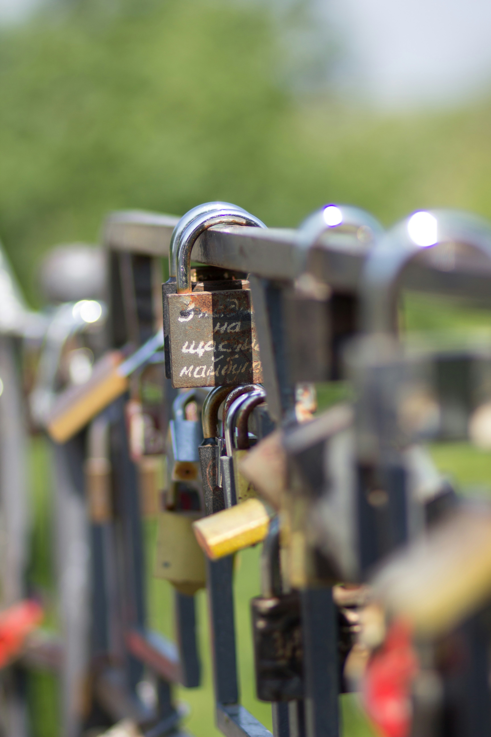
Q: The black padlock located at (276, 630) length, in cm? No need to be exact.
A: Around 7 centimetres, longest side.
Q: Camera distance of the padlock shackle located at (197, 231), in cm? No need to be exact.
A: About 56 centimetres.
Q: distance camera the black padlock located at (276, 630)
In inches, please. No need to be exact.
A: The camera is 20 inches from the black padlock located at (276, 630).
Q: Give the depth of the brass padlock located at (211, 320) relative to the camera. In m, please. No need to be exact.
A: 0.55 metres.
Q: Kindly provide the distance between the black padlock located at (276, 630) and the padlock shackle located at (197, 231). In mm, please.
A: It comes to 171 millimetres.
